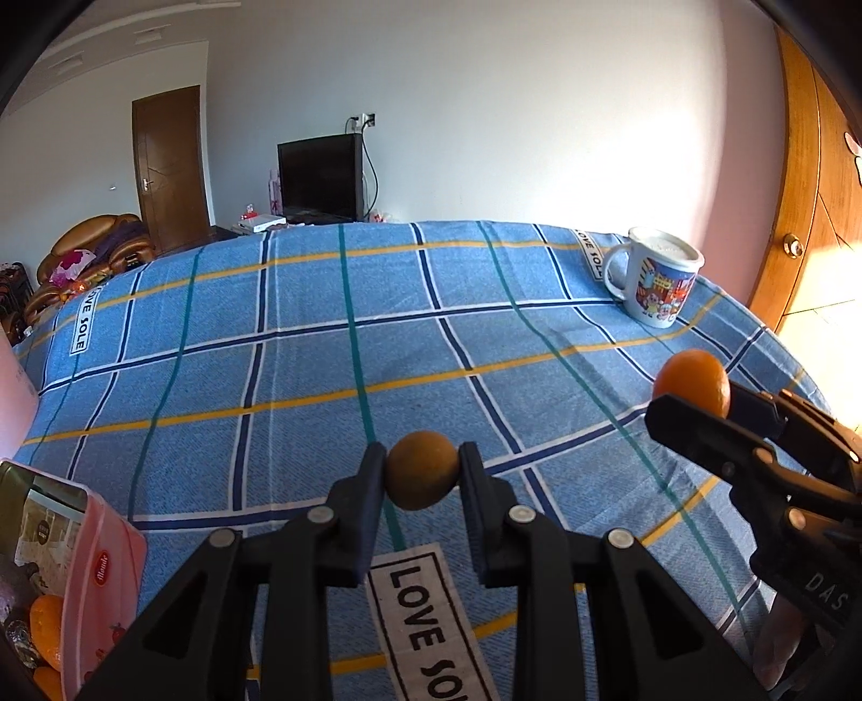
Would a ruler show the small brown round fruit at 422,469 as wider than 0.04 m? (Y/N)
N

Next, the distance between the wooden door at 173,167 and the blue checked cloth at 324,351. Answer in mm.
Approximately 4304 mm.

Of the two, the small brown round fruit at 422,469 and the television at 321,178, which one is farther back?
The television.

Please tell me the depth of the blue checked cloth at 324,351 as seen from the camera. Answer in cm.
24.2 cm.

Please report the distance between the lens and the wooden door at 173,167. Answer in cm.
Around 247.5 cm.

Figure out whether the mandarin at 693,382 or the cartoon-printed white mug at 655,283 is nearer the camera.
The mandarin sits closer.

